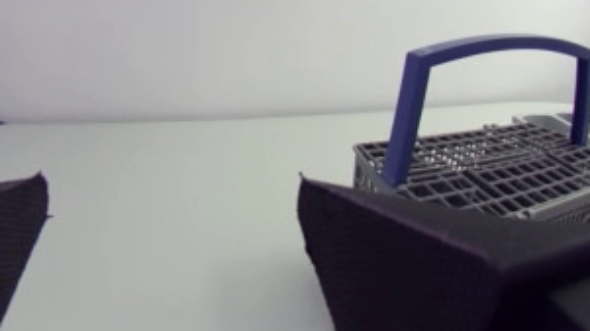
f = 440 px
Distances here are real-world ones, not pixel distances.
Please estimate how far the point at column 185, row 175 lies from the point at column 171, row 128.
I'd say 194 mm.
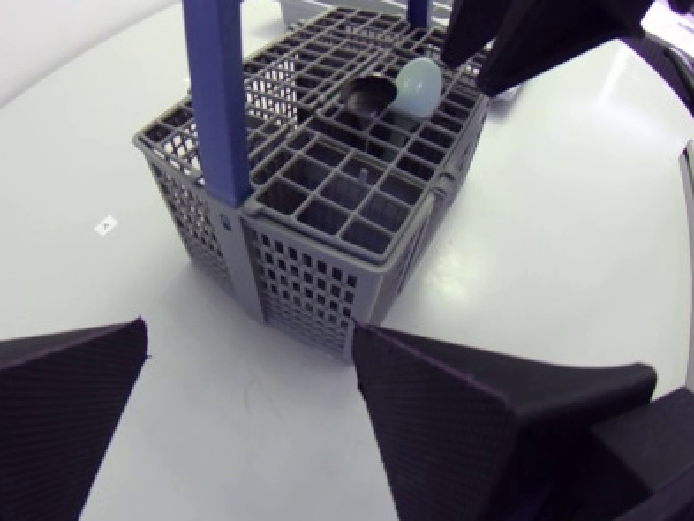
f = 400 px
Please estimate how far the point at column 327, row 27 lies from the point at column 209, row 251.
I'd say 182 mm.
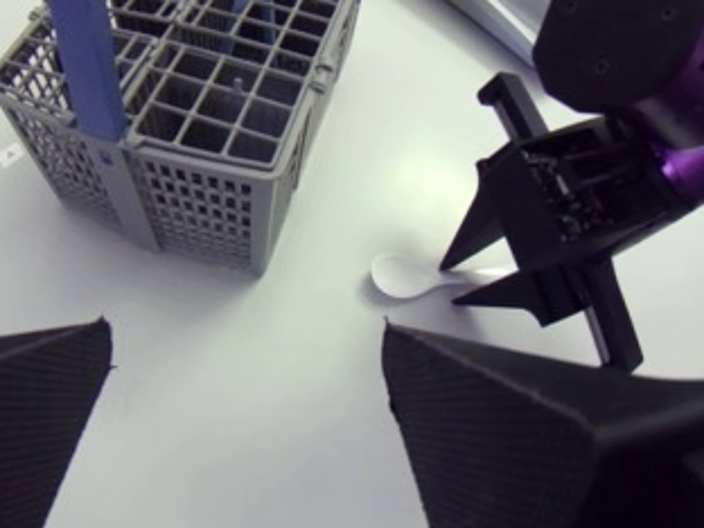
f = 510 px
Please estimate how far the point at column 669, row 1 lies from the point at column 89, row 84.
I'd say 186 mm.
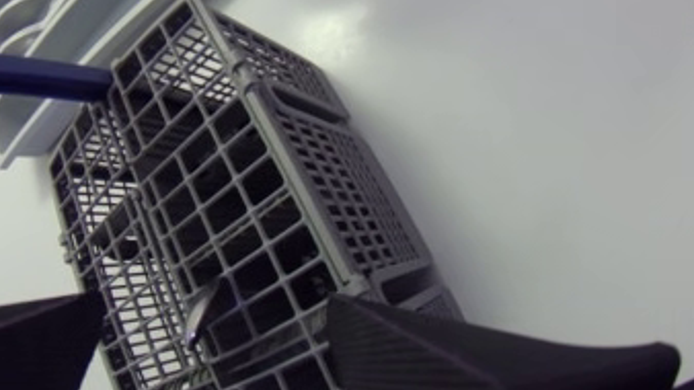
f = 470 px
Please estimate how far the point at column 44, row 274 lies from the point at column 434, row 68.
I'd say 455 mm.
